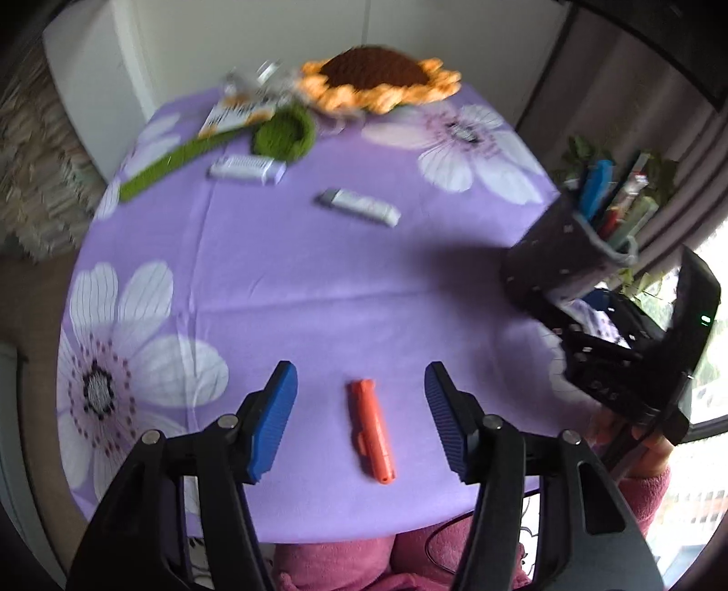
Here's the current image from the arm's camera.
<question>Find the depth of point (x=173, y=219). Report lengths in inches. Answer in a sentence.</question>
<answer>Relative to the camera, point (x=173, y=219) sits at a depth of 8.2 in.</answer>
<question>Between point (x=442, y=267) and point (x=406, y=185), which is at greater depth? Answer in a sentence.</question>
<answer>Comparing point (x=406, y=185) and point (x=442, y=267), the more distant object is point (x=406, y=185).</answer>
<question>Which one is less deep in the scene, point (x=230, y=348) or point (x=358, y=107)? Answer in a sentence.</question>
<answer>Looking at point (x=230, y=348) and point (x=358, y=107), the camera sits closer to point (x=230, y=348).</answer>
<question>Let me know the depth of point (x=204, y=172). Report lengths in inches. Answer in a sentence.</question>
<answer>Point (x=204, y=172) appears at a camera distance of 9.3 in.</answer>
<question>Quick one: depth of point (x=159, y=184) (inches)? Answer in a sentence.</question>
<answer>The distance between the lens and point (x=159, y=184) is 8.9 in.</answer>
